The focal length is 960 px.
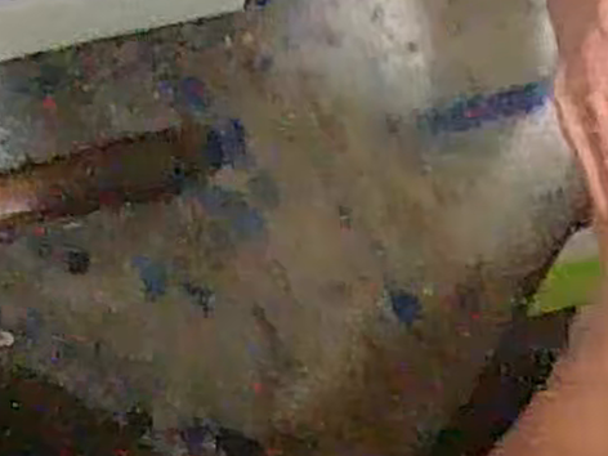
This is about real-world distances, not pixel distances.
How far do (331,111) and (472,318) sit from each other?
13.3cm

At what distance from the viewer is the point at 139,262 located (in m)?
0.518

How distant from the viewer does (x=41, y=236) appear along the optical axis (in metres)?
0.505

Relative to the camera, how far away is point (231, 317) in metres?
0.523

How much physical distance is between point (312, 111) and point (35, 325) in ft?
0.617

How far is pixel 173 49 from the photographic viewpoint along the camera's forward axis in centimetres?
51.2

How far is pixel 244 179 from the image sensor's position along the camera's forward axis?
524 millimetres

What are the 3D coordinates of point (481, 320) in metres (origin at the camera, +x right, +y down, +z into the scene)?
(0.091, 0.049, 0.543)

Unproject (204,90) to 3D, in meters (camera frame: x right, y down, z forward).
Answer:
(-0.054, -0.073, 0.518)

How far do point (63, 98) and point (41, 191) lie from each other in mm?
51

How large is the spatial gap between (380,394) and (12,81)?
25.7cm

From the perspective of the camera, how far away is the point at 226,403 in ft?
1.707

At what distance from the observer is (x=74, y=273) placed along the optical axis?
0.509 metres

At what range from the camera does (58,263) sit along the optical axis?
0.508 meters

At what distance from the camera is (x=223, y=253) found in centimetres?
52.4

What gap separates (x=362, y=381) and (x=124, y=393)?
0.419 ft

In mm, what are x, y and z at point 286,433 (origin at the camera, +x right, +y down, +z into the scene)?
(-10, 110, 524)

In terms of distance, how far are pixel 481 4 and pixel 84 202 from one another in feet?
0.759
